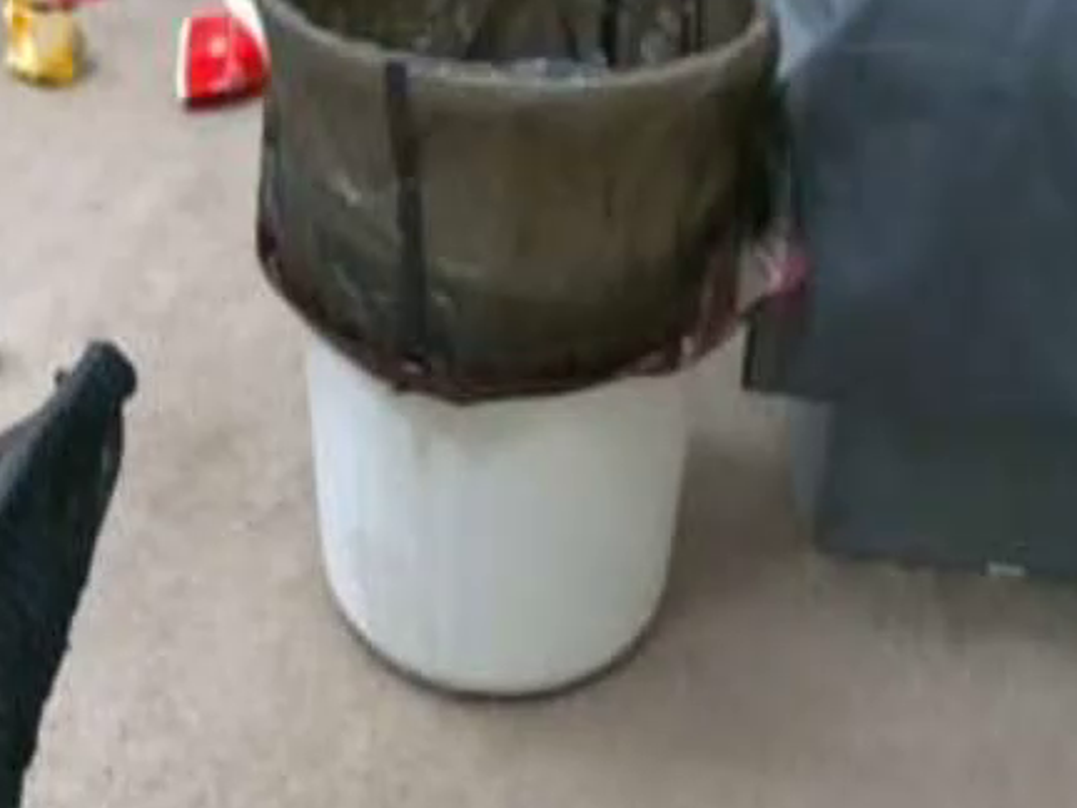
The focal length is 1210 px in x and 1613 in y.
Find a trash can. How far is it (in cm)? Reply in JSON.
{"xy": [522, 83], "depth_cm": 47.7}
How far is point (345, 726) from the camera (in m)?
0.603
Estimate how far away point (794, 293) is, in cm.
61.2
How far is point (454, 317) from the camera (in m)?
0.524
